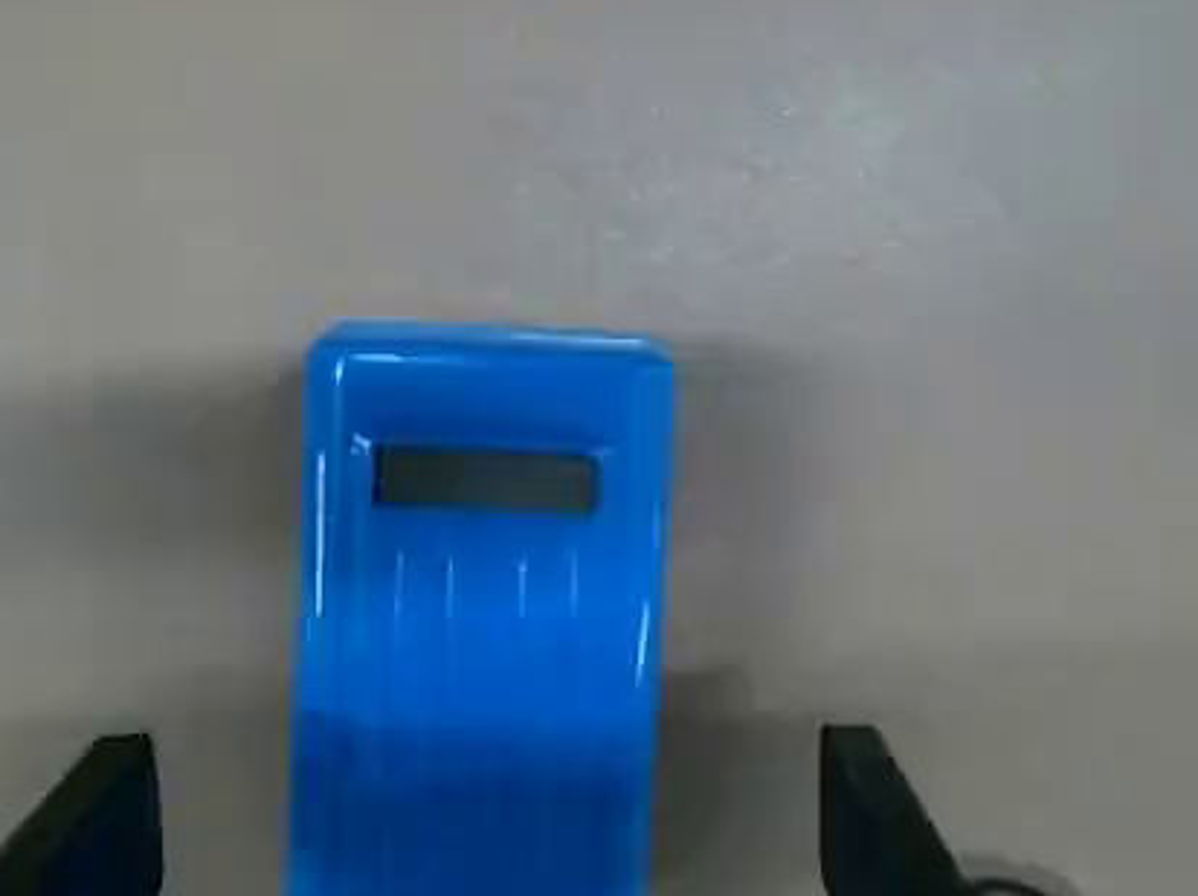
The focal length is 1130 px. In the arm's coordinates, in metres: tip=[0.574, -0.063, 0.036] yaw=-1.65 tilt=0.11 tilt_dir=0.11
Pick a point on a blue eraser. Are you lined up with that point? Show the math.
Blue eraser: pixel (488, 468)
Where the gripper would land: (499, 737)
Offset right in the image ≈ -0.001 m
Offset up in the image ≈ 0.038 m
Image right, in the arm's axes = (cos(yaw), sin(yaw)) = (cos(-1.65), sin(-1.65)) = (-0.079, -0.997)
Image up, in the arm's axes = (-sin(yaw), cos(yaw)) = (0.997, -0.079)
Move = offset right · image right + offset up · image up = -0.001 · (-0.079, -0.997) + 0.038 · (0.997, -0.079) = (0.038, -0.002) m
New position = tip + move = (0.574, -0.063) + (0.038, -0.002) = (0.612, -0.065) m
Length of the move = √(0.038² + (-0.002)²) = 0.038 m
Lined up (within 0.02 m)? 0.038 ≥ 0.02, so no
